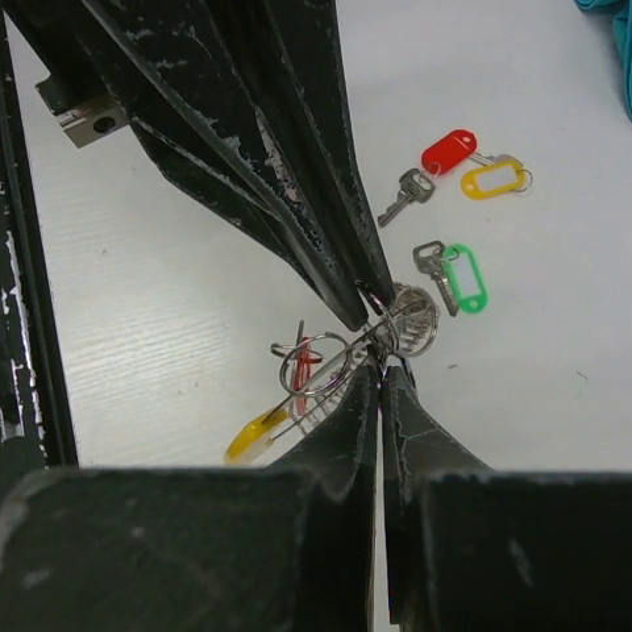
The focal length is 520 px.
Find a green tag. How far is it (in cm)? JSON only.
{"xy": [460, 262], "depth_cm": 34.6}
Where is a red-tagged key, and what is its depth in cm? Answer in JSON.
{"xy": [457, 145], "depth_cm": 36.6}
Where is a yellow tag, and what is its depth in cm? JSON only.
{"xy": [491, 181], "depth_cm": 36.6}
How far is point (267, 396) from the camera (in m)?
0.30
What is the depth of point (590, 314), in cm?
35.2
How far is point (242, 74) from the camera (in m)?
0.12
